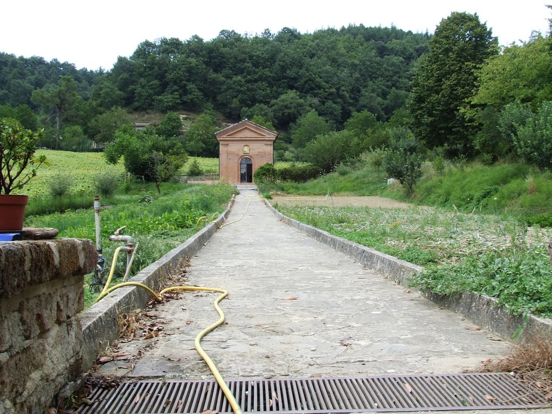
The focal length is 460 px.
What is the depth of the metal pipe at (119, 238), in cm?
612.5
